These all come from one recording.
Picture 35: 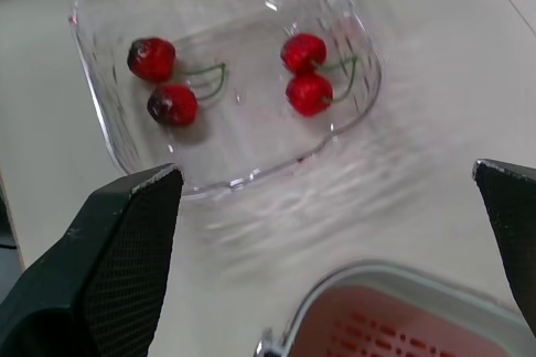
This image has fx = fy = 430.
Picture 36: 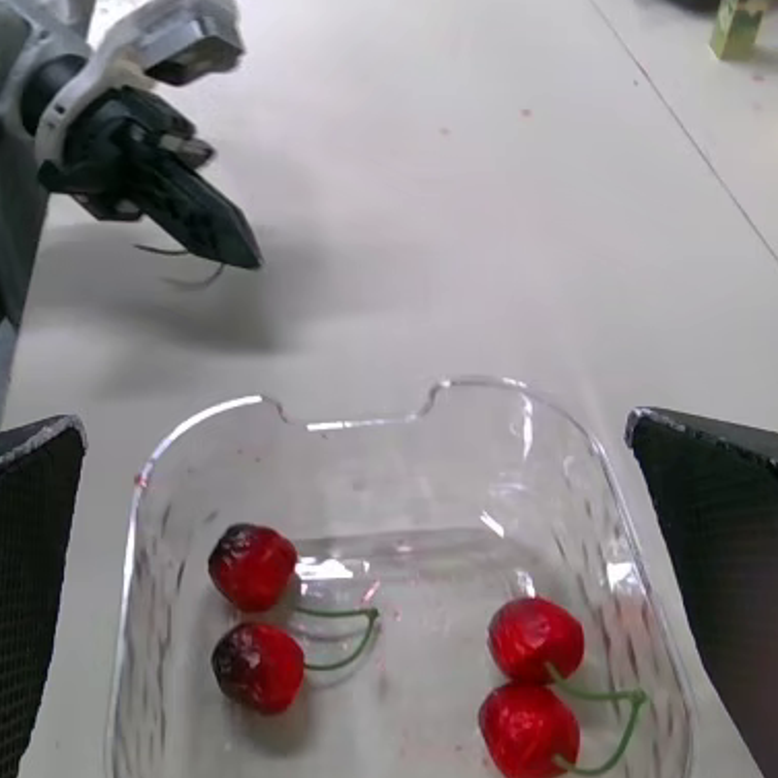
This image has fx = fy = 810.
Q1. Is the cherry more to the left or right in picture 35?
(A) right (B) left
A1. (B)

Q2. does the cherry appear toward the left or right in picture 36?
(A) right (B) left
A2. (B)

